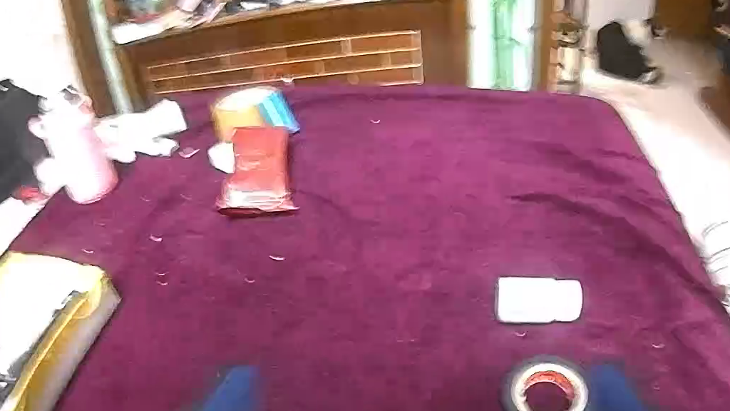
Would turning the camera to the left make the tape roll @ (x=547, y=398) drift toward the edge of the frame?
Yes.
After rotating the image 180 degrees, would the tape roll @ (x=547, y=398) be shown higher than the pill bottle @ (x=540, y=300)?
Yes.
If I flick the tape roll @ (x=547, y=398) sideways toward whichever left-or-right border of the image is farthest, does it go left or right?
Left.
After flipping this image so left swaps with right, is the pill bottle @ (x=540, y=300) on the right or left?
Left.
